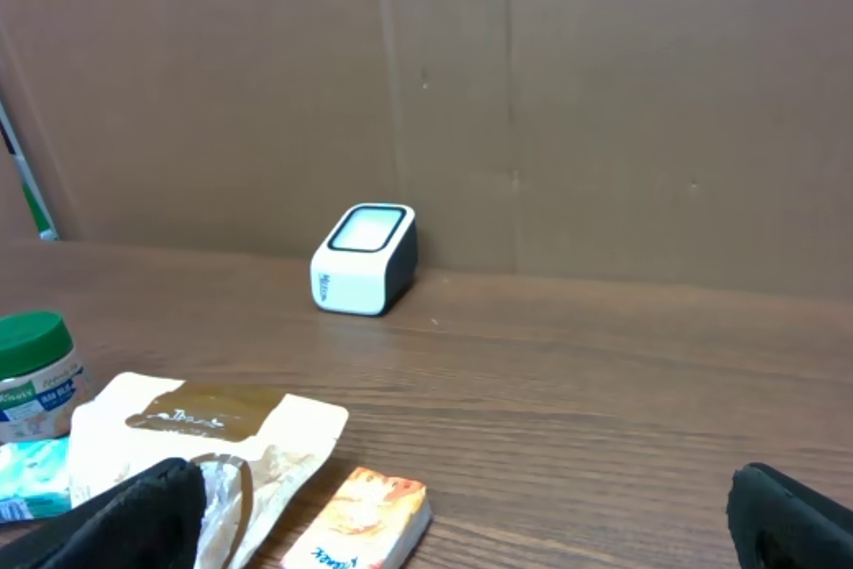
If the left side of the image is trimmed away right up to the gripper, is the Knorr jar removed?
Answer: yes
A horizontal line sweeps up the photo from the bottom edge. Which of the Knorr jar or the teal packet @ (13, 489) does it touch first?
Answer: the teal packet
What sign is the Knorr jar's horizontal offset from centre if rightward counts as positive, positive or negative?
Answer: negative
